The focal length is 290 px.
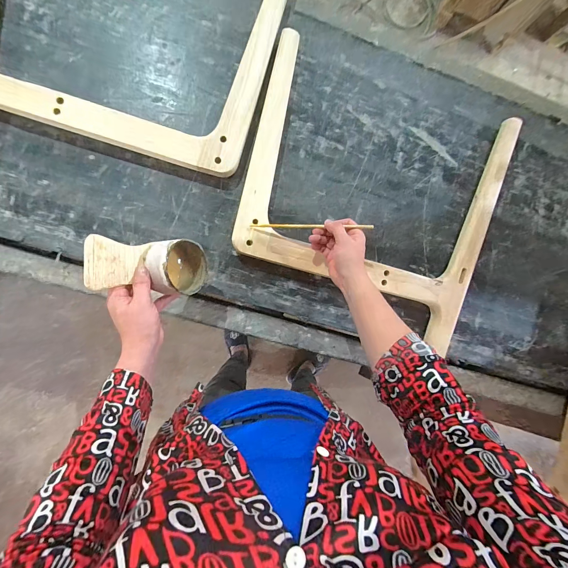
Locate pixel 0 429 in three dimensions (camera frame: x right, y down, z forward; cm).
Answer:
(-109.8, 56.4, 114.0)

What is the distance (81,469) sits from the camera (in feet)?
0.976

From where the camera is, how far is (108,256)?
0.385 m

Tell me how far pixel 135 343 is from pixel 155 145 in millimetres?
340

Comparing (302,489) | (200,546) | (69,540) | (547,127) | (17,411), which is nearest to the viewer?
(200,546)

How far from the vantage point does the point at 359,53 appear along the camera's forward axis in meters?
0.589

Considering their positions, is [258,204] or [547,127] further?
[547,127]

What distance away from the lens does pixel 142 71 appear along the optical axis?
536 mm

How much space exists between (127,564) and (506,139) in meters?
0.834

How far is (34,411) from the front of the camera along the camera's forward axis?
1.134 meters

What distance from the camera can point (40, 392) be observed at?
1.144 metres

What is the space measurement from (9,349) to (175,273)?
46.82 inches

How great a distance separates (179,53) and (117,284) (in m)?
0.453

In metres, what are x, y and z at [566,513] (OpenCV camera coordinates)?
(0.201, 0.163, 0.210)

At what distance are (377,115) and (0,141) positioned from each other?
68.3 cm

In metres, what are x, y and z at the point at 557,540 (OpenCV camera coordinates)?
(0.176, 0.165, 0.190)

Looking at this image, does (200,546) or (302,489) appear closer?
(200,546)

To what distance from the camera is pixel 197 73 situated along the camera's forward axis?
1.809 feet

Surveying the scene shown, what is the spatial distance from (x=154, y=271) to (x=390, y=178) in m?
0.485

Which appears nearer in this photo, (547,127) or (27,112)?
(27,112)

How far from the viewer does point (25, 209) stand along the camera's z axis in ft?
1.670

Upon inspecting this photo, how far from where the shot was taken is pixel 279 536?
0.592ft

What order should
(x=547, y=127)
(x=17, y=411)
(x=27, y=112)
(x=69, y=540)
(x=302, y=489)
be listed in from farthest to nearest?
(x=17, y=411) → (x=547, y=127) → (x=27, y=112) → (x=69, y=540) → (x=302, y=489)
